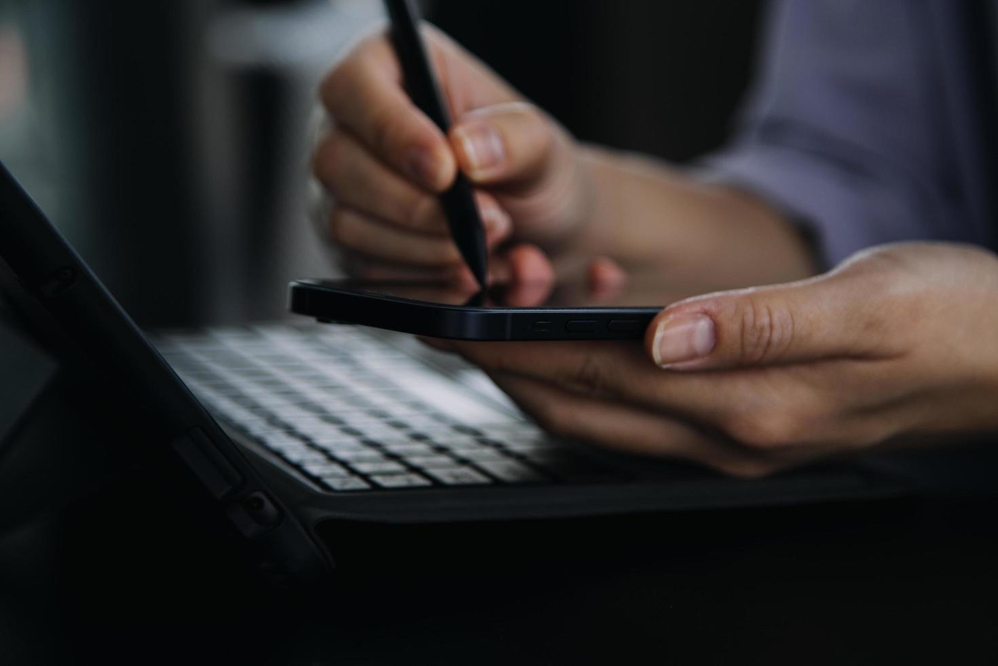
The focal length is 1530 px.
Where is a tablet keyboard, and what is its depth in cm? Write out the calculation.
Pixel: (367, 410)
Edges: (159, 349), (619, 478)
Span in the image = √((619 - 159)² + (478 - 349)²) = 478 px
True span ≈ 13.1 cm
Depth = focal length · true span / span in the image = 1530 · 13.1 / 478 = 41.9 cm
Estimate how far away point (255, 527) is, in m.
0.310
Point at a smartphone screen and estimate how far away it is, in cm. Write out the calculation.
Pixel: (518, 295)
Edges: (311, 283), (686, 295)
Span in the image = √((686 - 311)² + (295 - 283)²) = 375 px
True span ≈ 9.3 cm
Depth = focal length · true span / span in the image = 1530 · 9.3 / 375 = 37.9 cm
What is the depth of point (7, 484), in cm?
32.9
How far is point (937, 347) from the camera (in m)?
0.374
